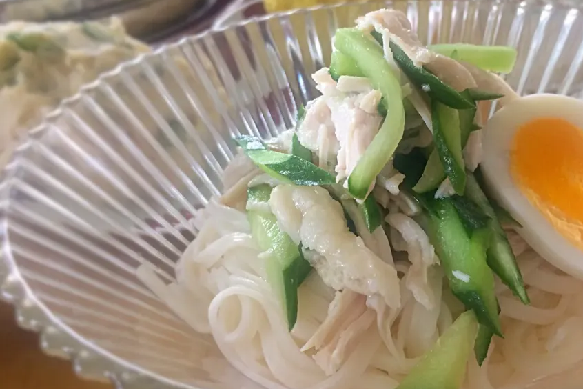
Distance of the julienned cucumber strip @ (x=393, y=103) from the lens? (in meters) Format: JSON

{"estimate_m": 0.222}

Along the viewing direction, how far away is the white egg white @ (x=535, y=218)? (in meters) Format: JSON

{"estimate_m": 0.234}

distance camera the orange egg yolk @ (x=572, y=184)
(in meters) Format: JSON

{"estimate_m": 0.245}

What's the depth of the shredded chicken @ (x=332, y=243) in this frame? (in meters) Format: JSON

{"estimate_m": 0.222}

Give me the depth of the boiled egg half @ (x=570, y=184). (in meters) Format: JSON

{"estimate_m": 0.245}

